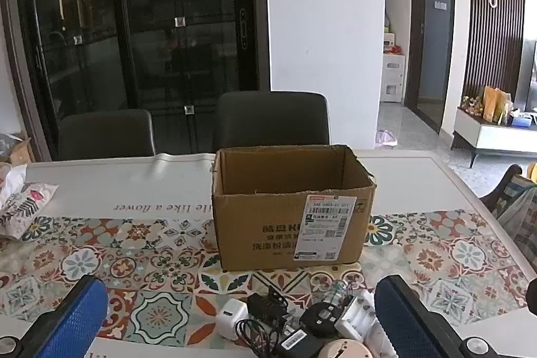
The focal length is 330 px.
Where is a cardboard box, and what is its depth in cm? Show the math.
Location: (286, 206)
Opposite edges: (212, 210), (371, 203)
Size in pixels = sqrt((371 - 212)**2 + (210 - 203)**2) = 159 px
Real size ~ 23.2 cm
Distance from the camera = focal length * real size / size in pixels = 330 * 23.2 / 159 = 48.2 cm
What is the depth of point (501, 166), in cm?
216.7
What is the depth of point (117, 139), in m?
0.967
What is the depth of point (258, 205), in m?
0.450
